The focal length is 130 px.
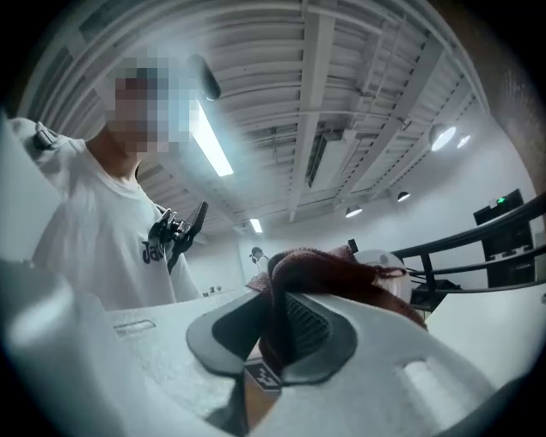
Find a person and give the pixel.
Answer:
(94, 232)

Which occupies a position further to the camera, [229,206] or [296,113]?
[229,206]

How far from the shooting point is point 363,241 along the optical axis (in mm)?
4381

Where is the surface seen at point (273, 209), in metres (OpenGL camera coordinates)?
(0.000, 0.310, -4.453)

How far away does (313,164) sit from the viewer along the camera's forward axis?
2581 mm

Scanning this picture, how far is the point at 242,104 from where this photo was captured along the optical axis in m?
1.300

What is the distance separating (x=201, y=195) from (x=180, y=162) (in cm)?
75.0

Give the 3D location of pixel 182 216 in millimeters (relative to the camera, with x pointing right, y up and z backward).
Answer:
(-2561, 70, -3275)

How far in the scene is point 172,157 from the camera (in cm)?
137.6

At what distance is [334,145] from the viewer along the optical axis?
1.837m

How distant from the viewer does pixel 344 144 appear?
5.930ft

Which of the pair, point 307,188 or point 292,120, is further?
point 307,188

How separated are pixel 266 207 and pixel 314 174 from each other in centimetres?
202.1

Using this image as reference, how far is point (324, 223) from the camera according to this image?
488.3 centimetres

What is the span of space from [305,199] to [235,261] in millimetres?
3365

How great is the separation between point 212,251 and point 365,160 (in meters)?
5.792

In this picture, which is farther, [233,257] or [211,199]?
[233,257]

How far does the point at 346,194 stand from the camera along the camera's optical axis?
389.5cm
